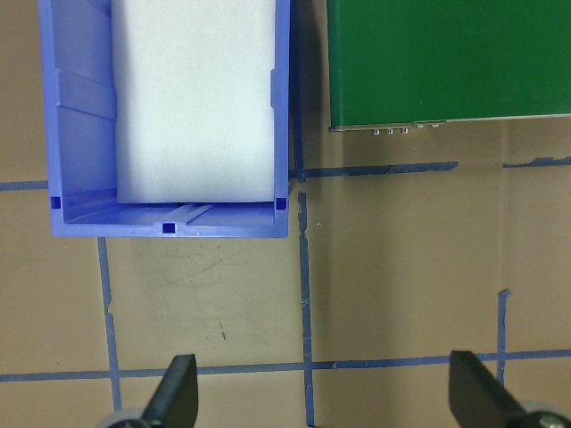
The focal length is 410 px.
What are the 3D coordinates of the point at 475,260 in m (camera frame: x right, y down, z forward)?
(0.225, 0.056, 0.497)

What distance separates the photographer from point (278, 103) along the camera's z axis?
344mm

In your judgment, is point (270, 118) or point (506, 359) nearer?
point (270, 118)

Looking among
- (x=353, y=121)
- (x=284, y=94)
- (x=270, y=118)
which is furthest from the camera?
(x=270, y=118)

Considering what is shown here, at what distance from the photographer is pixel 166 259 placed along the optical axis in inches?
19.68

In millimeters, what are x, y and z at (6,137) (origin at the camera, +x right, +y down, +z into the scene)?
(-331, -90, 483)

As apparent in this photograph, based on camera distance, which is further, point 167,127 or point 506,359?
point 506,359

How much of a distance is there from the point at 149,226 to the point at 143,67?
195 millimetres

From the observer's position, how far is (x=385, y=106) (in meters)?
0.403

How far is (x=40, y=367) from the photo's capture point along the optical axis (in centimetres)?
52.0

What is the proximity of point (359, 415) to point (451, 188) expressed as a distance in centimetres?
30.6

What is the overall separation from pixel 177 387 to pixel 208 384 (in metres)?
0.439

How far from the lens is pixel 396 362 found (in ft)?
1.687

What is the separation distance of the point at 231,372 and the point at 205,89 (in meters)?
0.341

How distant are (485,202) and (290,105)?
0.842ft

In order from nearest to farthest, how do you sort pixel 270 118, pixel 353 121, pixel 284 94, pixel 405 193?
pixel 284 94 → pixel 353 121 → pixel 270 118 → pixel 405 193

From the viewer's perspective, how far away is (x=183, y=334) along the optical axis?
0.512 m

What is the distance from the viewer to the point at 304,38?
1.525 ft

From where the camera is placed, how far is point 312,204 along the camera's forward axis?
0.490 metres

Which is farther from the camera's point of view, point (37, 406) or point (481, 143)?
point (37, 406)

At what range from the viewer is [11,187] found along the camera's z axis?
0.490 metres

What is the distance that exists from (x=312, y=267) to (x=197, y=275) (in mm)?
140

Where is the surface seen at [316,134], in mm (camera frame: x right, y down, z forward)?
(32, -93, 479)
